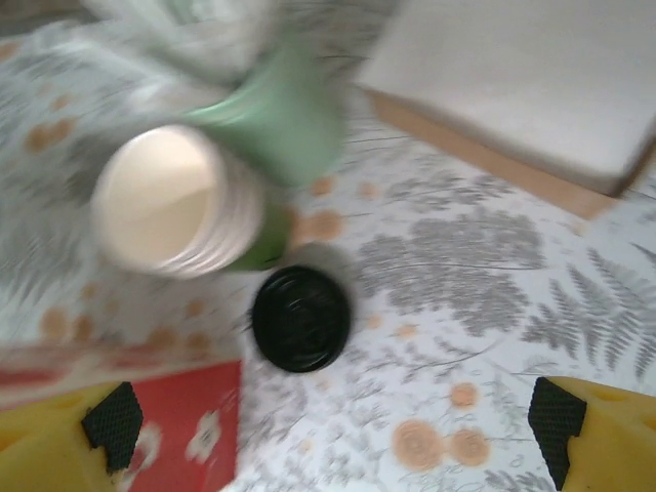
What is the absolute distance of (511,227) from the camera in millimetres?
332

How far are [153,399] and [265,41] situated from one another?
0.233 m

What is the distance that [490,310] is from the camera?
0.326 metres

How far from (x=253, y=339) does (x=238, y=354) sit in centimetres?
4.3

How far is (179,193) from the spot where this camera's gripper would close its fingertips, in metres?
0.191

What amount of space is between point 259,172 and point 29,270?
32.5cm

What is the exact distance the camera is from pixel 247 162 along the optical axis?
341mm

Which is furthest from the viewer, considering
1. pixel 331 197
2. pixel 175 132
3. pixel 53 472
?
pixel 331 197

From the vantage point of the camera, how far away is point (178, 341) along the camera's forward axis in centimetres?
39.9

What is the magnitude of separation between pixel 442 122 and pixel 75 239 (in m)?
0.420

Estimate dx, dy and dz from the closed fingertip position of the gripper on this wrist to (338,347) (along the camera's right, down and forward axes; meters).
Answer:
(0.005, 0.045, 0.222)

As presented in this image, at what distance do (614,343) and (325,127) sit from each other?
0.282 meters

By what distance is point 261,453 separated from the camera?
358mm

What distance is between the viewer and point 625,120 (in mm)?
287

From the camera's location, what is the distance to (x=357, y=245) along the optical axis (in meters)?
0.366

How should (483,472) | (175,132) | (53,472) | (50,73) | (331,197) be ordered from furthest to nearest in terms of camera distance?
(50,73), (331,197), (483,472), (175,132), (53,472)

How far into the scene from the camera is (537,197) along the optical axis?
1.082 feet

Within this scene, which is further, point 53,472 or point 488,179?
point 488,179

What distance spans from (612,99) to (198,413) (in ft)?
1.278

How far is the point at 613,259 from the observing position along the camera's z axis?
307mm

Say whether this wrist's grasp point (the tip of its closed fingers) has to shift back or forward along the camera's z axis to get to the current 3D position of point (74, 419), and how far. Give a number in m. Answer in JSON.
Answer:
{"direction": "back", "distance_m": 0.021}

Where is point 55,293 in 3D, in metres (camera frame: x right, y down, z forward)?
(-0.315, 0.055, 0.454)

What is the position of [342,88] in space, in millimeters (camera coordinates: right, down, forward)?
(12, -156, 397)

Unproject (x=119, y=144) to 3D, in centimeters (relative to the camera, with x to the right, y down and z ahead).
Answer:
(-24.8, -11.9, 46.5)

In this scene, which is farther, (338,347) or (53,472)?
(338,347)

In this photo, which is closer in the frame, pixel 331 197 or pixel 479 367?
pixel 479 367

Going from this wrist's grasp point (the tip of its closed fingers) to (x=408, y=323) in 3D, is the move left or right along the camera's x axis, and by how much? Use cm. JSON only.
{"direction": "right", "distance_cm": 6.5}
